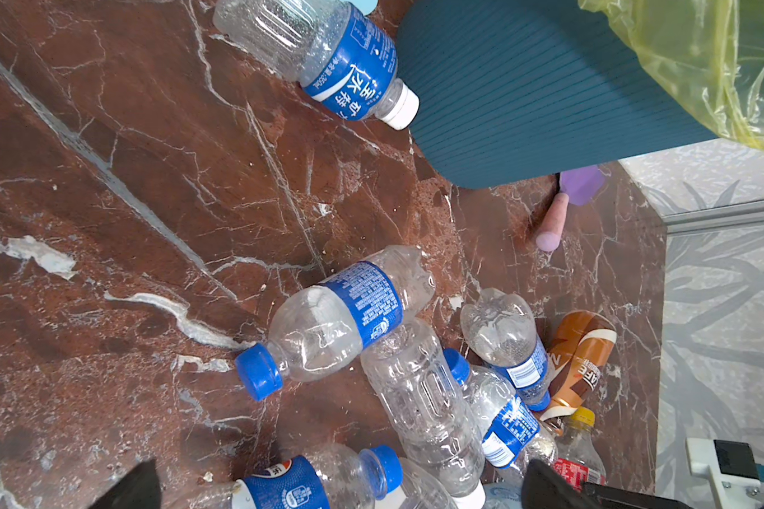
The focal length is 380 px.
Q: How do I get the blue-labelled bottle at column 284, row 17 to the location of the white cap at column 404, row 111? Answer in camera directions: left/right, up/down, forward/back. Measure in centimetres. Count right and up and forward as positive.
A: 8.7, -2.9, 6.7
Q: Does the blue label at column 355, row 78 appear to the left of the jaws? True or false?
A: False
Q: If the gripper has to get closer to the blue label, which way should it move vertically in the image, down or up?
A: up
